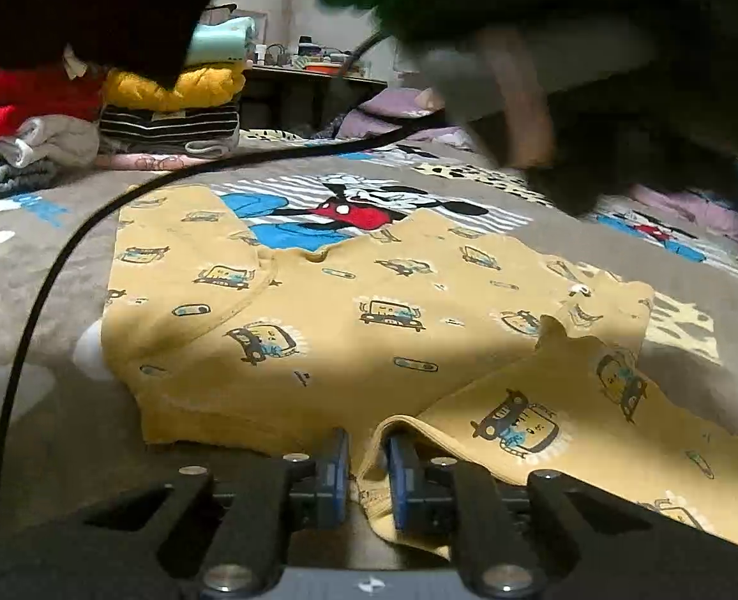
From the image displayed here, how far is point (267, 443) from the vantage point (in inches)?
6.06

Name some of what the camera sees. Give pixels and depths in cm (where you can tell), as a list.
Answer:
- yellow garment (309, 344): 21.1 cm
- black cable (48, 285)

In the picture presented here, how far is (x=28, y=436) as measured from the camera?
0.14 meters

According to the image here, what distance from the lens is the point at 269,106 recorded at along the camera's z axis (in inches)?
87.08

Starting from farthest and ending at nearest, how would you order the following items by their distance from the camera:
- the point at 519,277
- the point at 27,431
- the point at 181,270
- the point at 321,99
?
the point at 321,99 → the point at 519,277 → the point at 181,270 → the point at 27,431

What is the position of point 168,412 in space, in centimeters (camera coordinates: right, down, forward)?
(-7.1, 3.9, 15.4)

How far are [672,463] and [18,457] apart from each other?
247 mm

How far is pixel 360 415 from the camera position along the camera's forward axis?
0.562 feet

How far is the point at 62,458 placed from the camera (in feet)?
0.43

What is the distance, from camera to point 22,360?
0.568 ft

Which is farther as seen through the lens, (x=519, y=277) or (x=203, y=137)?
(x=203, y=137)

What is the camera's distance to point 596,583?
4.9cm

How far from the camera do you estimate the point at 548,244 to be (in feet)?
1.47

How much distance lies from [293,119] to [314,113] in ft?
0.36

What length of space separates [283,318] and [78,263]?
6.15 inches

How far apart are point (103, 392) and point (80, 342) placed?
0.04m

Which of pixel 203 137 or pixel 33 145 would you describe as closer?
pixel 33 145

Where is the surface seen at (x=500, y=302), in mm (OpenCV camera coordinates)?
(81, 1, 286)
